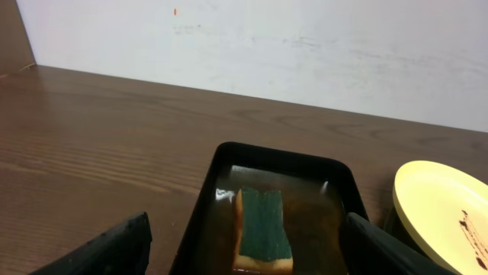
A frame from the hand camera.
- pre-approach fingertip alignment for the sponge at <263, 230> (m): 0.018 to the right and 0.118 down
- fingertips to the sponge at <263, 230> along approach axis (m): 0.110
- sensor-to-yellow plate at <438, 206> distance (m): 0.324
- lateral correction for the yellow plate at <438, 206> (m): 0.255 to the right
